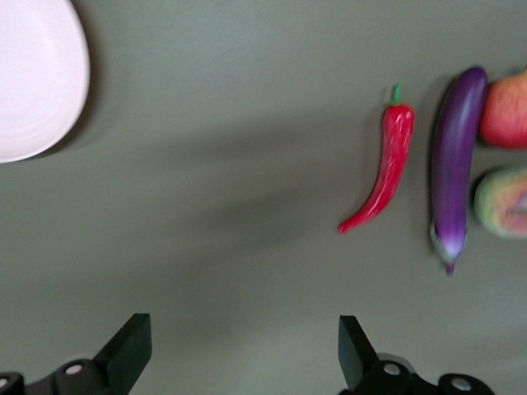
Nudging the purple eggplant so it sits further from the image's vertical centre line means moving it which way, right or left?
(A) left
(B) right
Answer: B
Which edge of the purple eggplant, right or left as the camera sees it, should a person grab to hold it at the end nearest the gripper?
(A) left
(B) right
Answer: A
